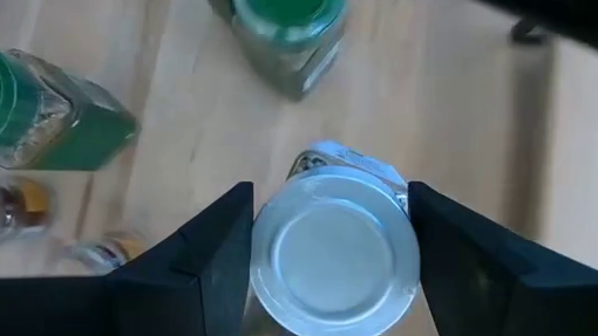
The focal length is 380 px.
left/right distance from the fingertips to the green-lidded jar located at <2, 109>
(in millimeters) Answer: 119 mm to the left
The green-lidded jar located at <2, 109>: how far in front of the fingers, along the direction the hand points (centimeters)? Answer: 3.9 cm
